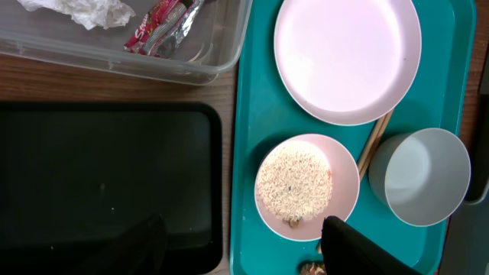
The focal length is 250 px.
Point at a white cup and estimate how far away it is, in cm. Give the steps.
Pixel: (420, 165)
Edge pixels: (389, 139), (457, 207)
Apparent size = sqrt((457 - 389)^2 + (207 - 139)^2) = 96 px
True size: about 11.9 cm
Depth = focal length * true size / apparent size = 250 * 11.9 / 96 = 31.0 cm
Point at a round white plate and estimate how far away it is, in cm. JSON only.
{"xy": [347, 42], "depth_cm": 30.7}
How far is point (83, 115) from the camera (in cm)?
26.6
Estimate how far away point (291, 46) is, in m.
0.29
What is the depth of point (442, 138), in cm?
30.6
